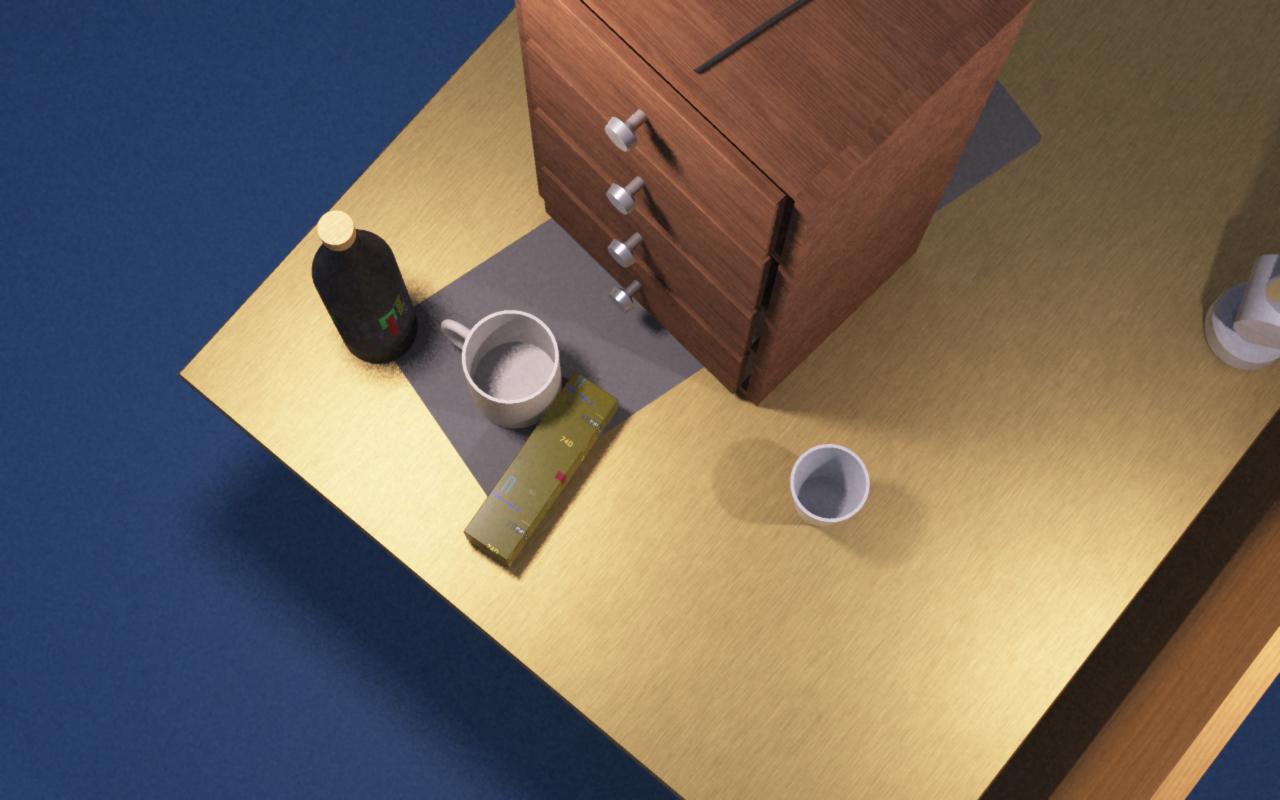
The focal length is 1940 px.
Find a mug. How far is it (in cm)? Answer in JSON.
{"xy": [509, 366], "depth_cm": 190.3}
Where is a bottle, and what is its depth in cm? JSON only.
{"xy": [363, 290], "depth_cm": 170.9}
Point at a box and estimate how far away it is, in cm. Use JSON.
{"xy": [541, 469], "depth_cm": 184.2}
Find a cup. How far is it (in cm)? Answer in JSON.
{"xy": [828, 484], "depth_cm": 187.8}
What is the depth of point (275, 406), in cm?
189.6
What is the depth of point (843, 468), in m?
1.841
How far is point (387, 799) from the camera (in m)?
2.405
